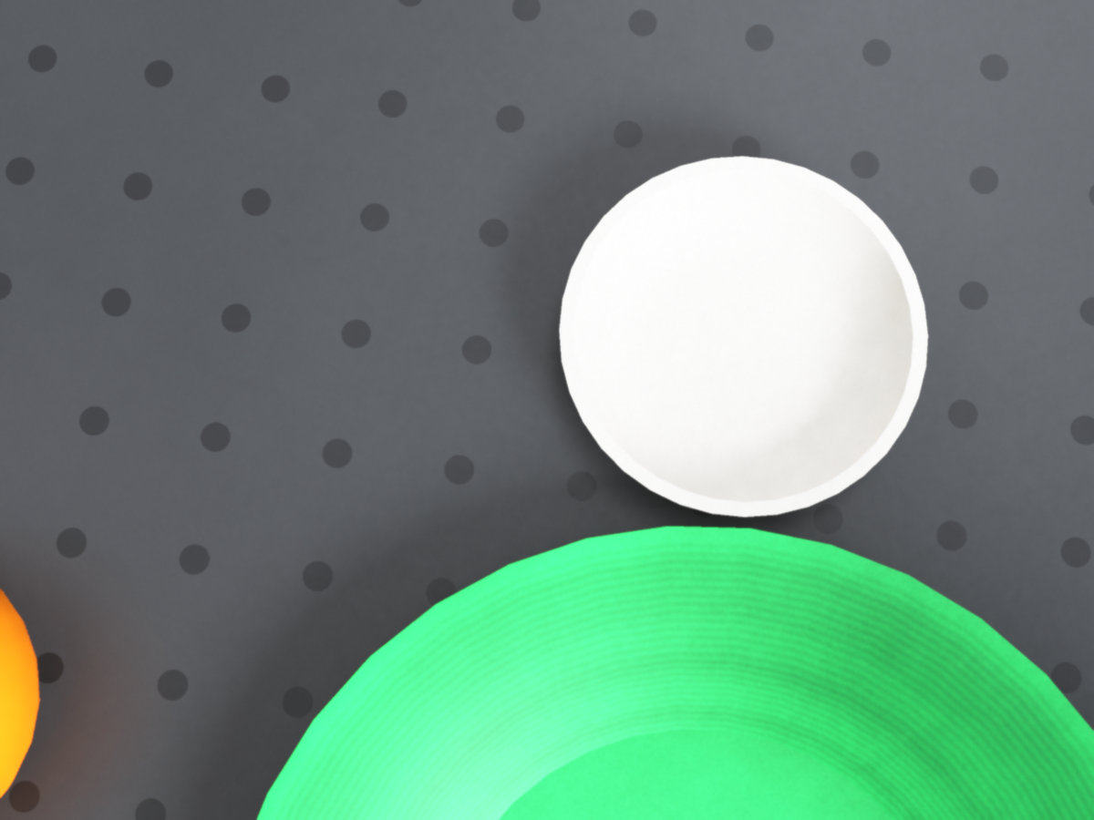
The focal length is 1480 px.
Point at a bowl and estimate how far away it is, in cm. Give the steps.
Position in the image: (743, 336)
Opposite edges: (614, 207), (873, 466)
Size in pixels = √((873 - 614)² + (466 - 207)²) = 366 px
Actual size ≈ 7.8 cm
Distance from the camera = focal length · actual size / size in pixels = 1480 · 7.8 / 366 = 31.5 cm
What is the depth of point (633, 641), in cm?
31.3
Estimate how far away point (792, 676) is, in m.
0.314
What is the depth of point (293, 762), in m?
0.303
